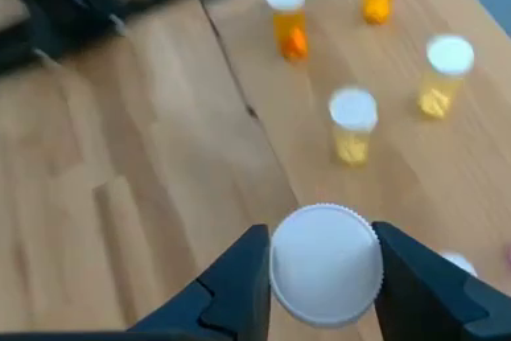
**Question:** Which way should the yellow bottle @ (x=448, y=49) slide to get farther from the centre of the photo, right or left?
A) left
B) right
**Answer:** B

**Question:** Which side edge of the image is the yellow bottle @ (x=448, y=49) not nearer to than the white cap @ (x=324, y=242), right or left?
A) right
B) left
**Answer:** B

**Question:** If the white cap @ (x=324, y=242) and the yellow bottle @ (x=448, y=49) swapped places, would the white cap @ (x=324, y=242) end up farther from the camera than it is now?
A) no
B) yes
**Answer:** B

